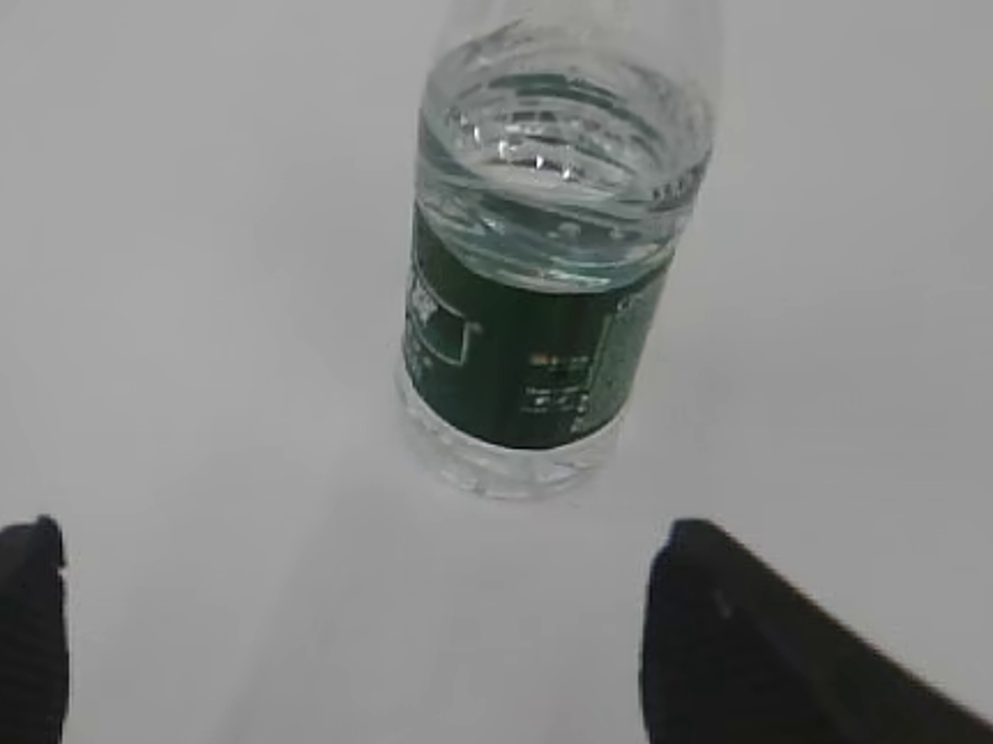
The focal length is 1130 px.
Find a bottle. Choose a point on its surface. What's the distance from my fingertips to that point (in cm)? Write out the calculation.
Where the fingertips would meet: pixel (351, 562), depth ≈ 12.1 cm
Bottle: pixel (554, 252), depth ≈ 22.3 cm
Forward = object depth - fingertip depth = 22.3 - 12.1 = 10.2 cm
Right of the fingertips ≈ 3.9 cm
Down from the fingertips ≈ -4.0 cm
Straight-line distance = sqrt(forward^2 + right^2 + down^2) = sqrt(10.2^2 + 3.9^2 + (-4.0)^2) = 11.6 cm
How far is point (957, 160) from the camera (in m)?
0.38
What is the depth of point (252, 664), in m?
0.26
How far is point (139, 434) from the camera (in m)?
0.30
